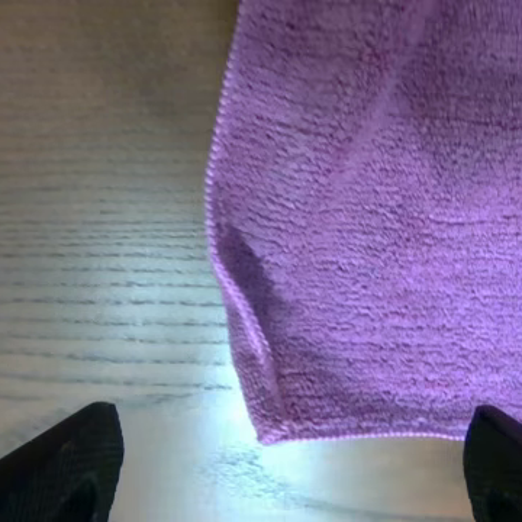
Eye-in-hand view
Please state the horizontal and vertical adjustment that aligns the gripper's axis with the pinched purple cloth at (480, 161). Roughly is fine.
Shift 6 cm right and 3 cm up.
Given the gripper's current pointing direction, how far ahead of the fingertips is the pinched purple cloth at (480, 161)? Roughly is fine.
8 cm more.
